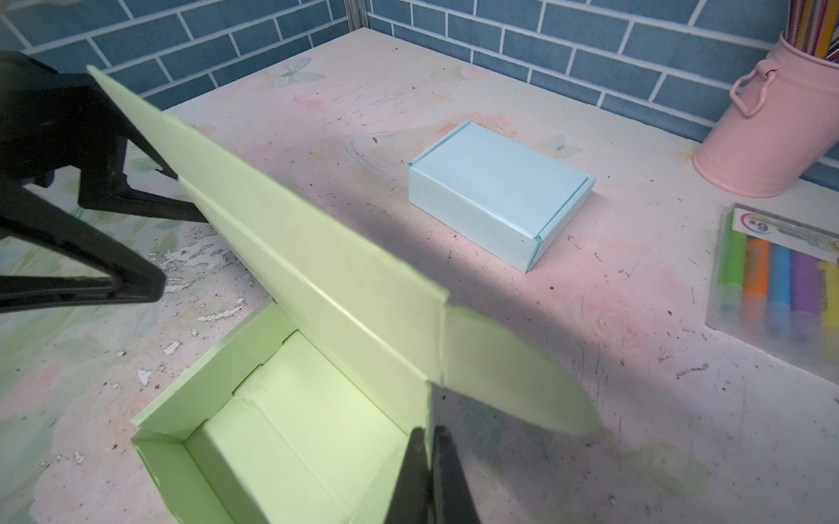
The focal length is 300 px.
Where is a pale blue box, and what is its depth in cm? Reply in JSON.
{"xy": [502, 193], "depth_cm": 27.5}
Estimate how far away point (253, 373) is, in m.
0.230
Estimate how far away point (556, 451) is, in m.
0.197
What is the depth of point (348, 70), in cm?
53.6
